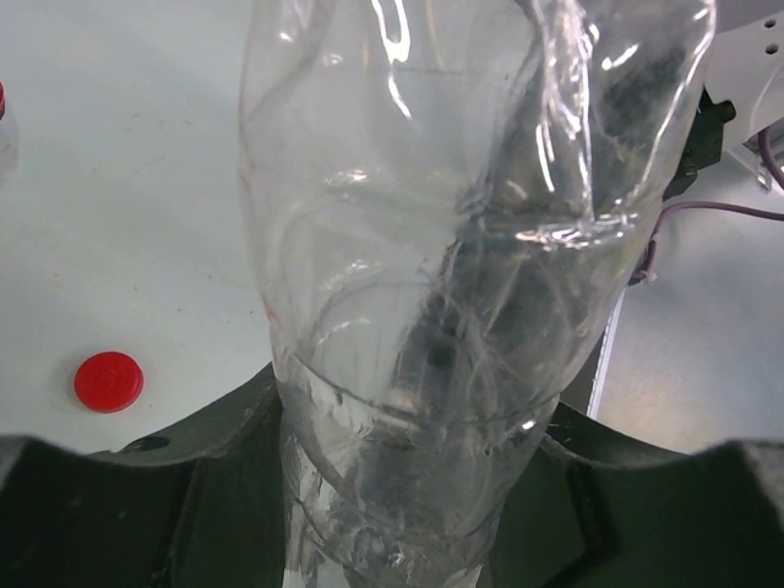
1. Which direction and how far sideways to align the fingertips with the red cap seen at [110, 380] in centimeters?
left 14.8 cm
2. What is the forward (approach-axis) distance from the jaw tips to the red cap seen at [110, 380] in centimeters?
approx. 4.5 cm
